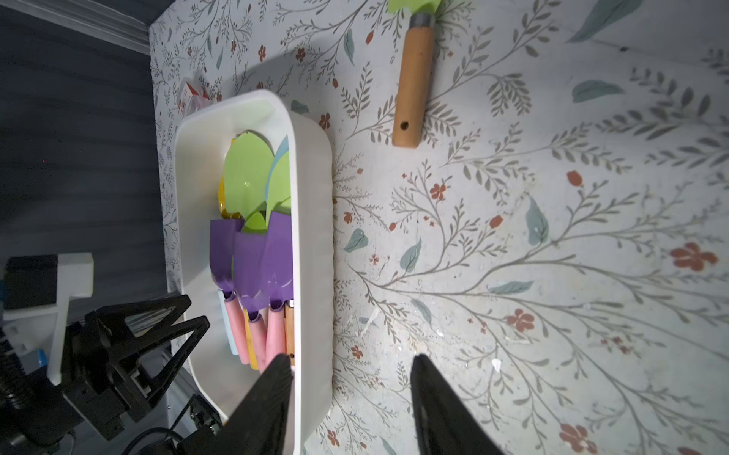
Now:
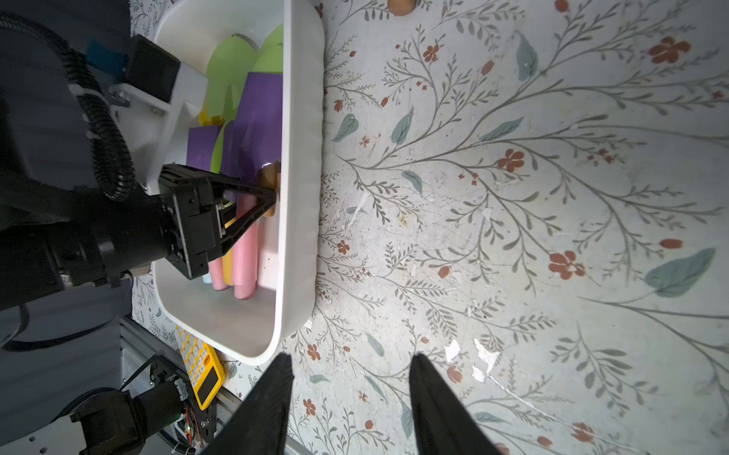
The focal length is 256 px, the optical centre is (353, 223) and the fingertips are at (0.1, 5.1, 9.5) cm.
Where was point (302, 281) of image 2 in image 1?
[319, 389]
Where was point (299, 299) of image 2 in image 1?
[316, 404]
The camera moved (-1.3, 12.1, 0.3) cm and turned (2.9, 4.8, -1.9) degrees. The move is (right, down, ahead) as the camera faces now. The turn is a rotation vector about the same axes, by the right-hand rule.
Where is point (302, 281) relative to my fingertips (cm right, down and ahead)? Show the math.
Match in image 1: (319, 389)
Lens distortion: small
With the camera's turn undone = (319, 389) rotated by (-2.9, -4.8, 1.9) degrees = (289, 409)
Disparity in y = 409 - 281 = 128 px
Pixels from centre = 409 - 223 = 186 px
Depth = (focal length * move down - pixels from centre * move ahead) / disparity = (256 * 12.1 - 186 * 0.3) / 128 = (3097.6 - 55.8) / 128 = 3041.8 / 128 = 23.8 cm
Right of the camera ≈ -4.7 cm
Down from the camera ≈ 5.0 cm
Offset = (right, down, depth) - fingertips = (-4.7, 5.0, 23.8) - (0.1, 5.1, 9.5) = (-4.8, -0.1, 14.3) cm
Would the fingertips close on that exact spot? no
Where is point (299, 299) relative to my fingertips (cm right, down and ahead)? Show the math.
Match in image 1: (316, 404)
Lens distortion: small
With the camera's turn undone = (316, 404) rotated by (-2.9, -4.8, 1.9) degrees = (285, 426)
Disparity in y = 426 - 299 = 127 px
Pixels from centre = 426 - 223 = 203 px
Depth = (focal length * move down - pixels from centre * move ahead) / disparity = (256 * 12.1 - 203 * 0.3) / 127 = (3097.6 - 60.9) / 127 = 3036.7 / 127 = 23.9 cm
Right of the camera ≈ -5.0 cm
Down from the camera ≈ 6.6 cm
Offset = (right, down, depth) - fingertips = (-5.0, 6.6, 23.9) - (0.1, 5.1, 9.5) = (-5.1, 1.5, 14.4) cm
Would the fingertips close on that exact spot? no
